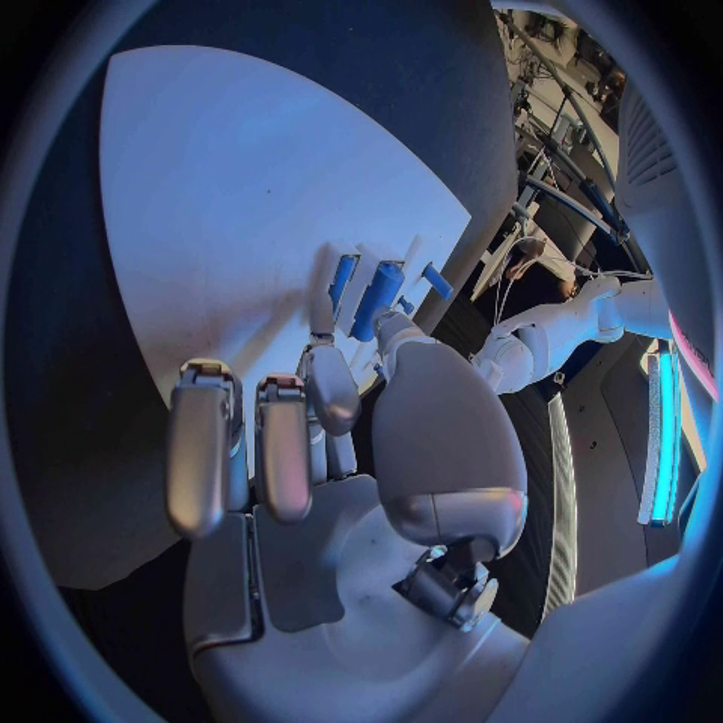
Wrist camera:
The real-world distance between the surface at 363,155 and the blue bar at 377,295 is approximately 8.1cm.
The distance between the camera and the surface at 363,155 comes out to 9.4cm.
Looking through the camera, the blue bar at 377,295 is about 15.2cm away.
The surface at 232,155 is at a depth of 5.4cm.
Measured from the camera, the surface at 398,274 is 15.2cm away.
Comparing the surface at 345,295 with the surface at 213,273, the object at greater depth is the surface at 345,295.
The surface at 451,193 is at a depth of 18.4cm.
In camera coordinates, the surface at 457,179 has a depth of 17.6cm.
